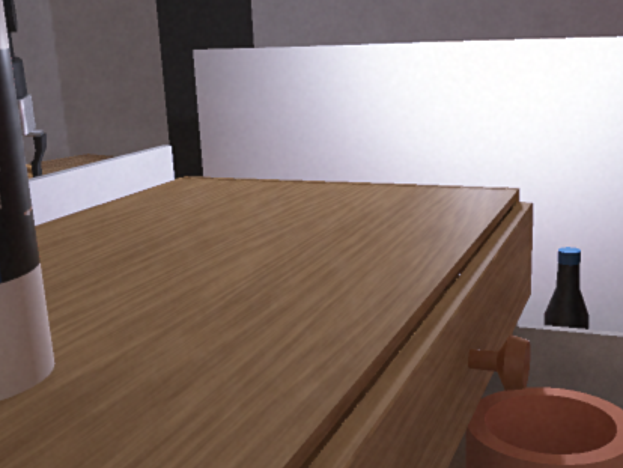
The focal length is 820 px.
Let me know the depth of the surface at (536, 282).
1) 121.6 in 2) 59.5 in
2
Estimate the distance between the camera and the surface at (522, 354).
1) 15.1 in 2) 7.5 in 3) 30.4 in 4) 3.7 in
1
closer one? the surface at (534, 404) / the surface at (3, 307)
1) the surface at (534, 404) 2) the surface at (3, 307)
2
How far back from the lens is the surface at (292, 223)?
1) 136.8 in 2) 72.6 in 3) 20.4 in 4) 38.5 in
3
